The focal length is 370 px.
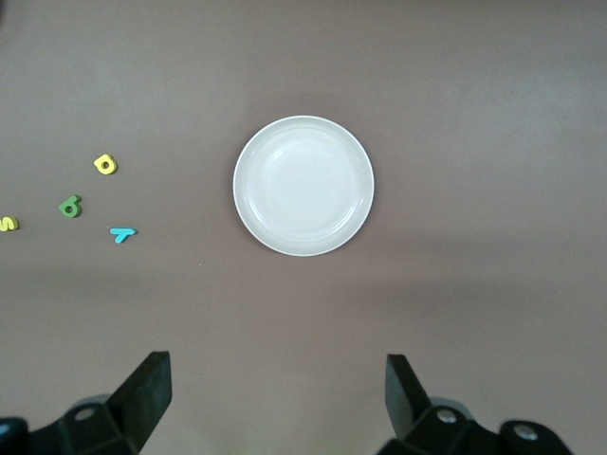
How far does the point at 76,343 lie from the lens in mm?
586

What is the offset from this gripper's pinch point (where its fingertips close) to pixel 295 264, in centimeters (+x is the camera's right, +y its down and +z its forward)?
(-0.5, -0.5, 39.9)

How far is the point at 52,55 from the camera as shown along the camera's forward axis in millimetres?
500

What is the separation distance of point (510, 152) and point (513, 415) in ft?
1.436

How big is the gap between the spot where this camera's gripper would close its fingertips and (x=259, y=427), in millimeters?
537

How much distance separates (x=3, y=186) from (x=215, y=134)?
323mm

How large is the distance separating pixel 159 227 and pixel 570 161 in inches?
24.38

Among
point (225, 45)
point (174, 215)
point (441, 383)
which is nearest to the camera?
point (225, 45)

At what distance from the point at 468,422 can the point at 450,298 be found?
20.04 inches

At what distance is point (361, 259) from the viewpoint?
56.2 cm

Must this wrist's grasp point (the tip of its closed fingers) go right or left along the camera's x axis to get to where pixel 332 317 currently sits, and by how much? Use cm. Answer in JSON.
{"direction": "right", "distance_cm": 5.3}

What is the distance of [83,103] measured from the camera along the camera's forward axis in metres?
0.513

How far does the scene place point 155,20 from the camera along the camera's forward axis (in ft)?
1.617

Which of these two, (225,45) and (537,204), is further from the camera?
(537,204)

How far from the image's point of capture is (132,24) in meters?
0.493

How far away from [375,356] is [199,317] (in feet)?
0.946

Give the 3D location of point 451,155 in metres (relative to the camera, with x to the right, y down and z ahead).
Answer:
(0.213, -0.107, 0.534)

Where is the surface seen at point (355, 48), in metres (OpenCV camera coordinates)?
(0.068, -0.249, 0.504)

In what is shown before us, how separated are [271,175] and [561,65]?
0.437m

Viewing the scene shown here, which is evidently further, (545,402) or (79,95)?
(545,402)

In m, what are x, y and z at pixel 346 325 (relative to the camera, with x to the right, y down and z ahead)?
(0.065, 0.153, 0.582)

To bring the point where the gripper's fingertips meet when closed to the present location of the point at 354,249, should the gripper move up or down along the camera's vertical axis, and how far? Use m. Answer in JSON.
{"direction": "up", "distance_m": 0.028}

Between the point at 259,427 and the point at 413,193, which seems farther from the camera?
the point at 259,427

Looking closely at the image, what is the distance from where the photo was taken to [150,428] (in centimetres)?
12.8

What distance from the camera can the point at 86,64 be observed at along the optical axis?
19.79 inches

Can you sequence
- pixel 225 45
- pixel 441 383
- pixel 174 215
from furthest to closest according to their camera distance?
pixel 441 383, pixel 174 215, pixel 225 45

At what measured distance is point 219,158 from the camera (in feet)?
1.743
